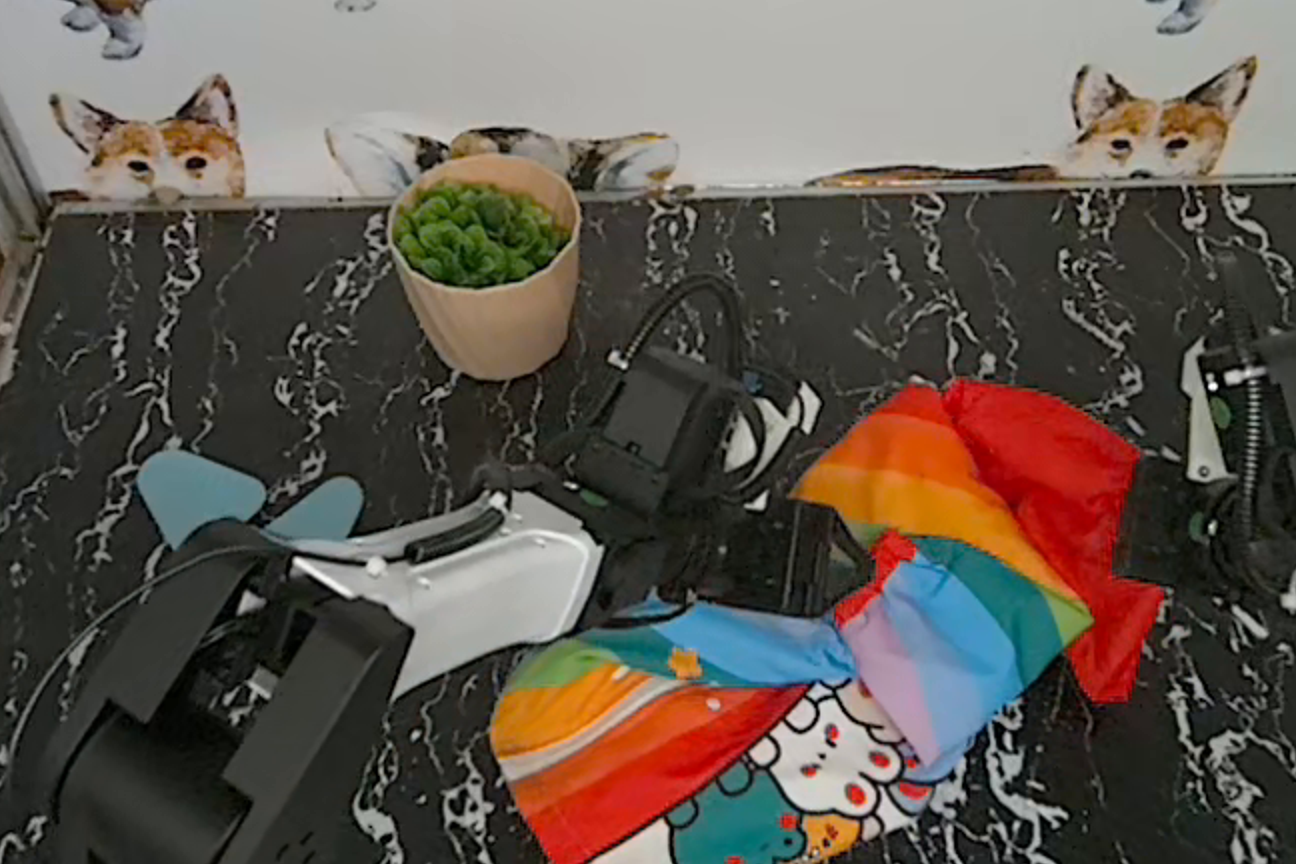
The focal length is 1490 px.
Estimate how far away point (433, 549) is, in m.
0.604
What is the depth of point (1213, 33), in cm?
117.6
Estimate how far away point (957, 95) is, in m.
1.227
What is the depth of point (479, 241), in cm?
104.1
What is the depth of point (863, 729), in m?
0.909
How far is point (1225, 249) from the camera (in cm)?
120.7
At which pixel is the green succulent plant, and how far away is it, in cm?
(461, 237), 104.0 cm
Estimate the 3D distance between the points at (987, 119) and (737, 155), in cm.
21.1
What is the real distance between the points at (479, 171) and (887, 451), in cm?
36.5
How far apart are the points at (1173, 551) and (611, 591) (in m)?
0.298
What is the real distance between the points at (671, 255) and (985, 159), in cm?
29.1
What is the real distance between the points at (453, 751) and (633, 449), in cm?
28.4
